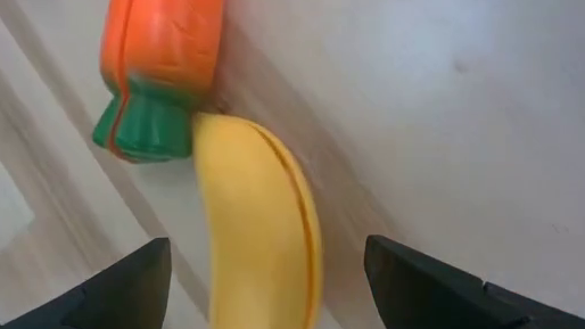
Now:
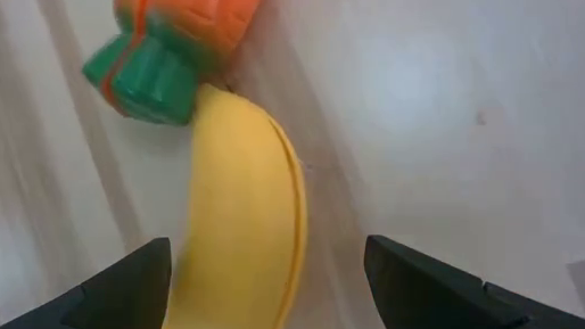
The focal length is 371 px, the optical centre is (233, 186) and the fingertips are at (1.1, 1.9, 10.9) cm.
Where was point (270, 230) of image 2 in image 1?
[282, 230]
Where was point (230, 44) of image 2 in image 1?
[205, 77]
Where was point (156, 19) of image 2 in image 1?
[136, 79]
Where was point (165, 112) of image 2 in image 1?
[167, 151]
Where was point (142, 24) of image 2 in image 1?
[126, 86]
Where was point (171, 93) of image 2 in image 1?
[165, 135]
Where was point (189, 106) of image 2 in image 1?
[186, 139]
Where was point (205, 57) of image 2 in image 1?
[186, 95]
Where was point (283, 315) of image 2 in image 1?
[315, 306]
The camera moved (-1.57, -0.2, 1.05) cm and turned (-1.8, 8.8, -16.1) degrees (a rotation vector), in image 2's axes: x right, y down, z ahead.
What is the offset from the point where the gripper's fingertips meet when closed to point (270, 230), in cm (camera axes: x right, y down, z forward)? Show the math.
Same point in image 1: (282, 230)
Lens distortion: small
Corrected for the turn = (282, 230) rotated by (1.8, -8.8, 16.1) degrees = (213, 222)
Disparity in x = 213 − 270 = -57 px
Pixels from centre = 213 − 233 = -20 px
Depth = (focal length × move right − pixels from centre × move ahead) / disparity = (371 × (-1.57) − (-20) × 1.05) / (-57) = (-582.47 − (-21)) / (-57) = -561.47 / (-57) = 9.9 cm
Right of the camera = (x − centre x) × depth / focal length = (270 − 233) × 9.9 / 371 = 1.0 cm
Down from the camera = (y − centre y) × depth / focal length = (230 − 186) × 9.9 / 371 = 1.2 cm
Offset = (right, down, depth) − fingertips = (1.0, 1.2, 9.9) − (1.1, 1.9, 10.9) = (-0.1, -0.7, -1.0) cm
Between the fingers? maybe
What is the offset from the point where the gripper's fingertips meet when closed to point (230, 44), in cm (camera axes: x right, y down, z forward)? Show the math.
Same point in image 1: (205, 77)
Lens distortion: small
Corrected for the turn = (205, 77) rotated by (1.8, -8.8, 16.1) degrees = (181, 51)
Disparity in x = 181 − 230 = -49 px
Pixels from centre = 181 − 233 = -52 px
Depth = (focal length × move right − pixels from centre × move ahead) / disparity = (371 × (-1.57) − (-52) × 1.05) / (-49) = (-582.47 − (-54.6)) / (-49) = -527.87 / (-49) = 10.8 cm
Right of the camera = (x − centre x) × depth / focal length = (230 − 233) × 10.8 / 371 = -0.1 cm
Down from the camera = (y − centre y) × depth / focal length = (44 − 186) × 10.8 / 371 = -4.1 cm
Offset = (right, down, depth) − fingertips = (-0.1, -4.1, 10.8) − (1.1, 1.9, 10.9) = (-1.2, -6.0, -0.1) cm
Between the fingers? no
